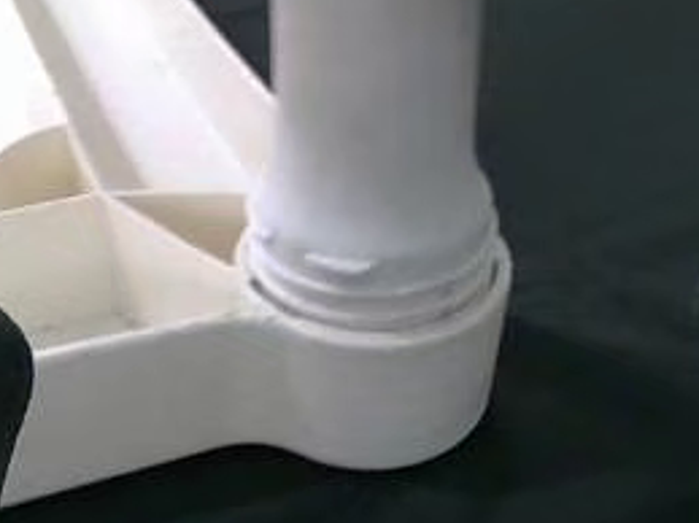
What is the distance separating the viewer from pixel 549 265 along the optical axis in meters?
0.278

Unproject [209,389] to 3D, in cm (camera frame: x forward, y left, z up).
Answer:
(20.9, 2.7, -2.4)

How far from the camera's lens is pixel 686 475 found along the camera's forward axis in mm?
219

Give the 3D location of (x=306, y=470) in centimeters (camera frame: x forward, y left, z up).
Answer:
(21.9, 0.9, -4.1)

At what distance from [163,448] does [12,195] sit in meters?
0.077

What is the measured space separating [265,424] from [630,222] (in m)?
0.129

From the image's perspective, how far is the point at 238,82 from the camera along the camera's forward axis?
299 mm

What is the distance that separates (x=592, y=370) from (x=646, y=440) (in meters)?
0.022

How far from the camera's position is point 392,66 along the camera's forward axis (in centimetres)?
18.3

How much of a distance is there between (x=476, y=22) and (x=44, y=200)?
0.119 m

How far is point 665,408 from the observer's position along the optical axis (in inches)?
9.20

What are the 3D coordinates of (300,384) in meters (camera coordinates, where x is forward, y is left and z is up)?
(0.210, 0.010, -0.023)

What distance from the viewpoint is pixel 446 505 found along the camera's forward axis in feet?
0.699

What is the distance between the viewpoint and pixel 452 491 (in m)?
0.215

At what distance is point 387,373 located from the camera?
0.208m

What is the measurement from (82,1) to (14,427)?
0.336m

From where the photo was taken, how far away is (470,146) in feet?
0.672
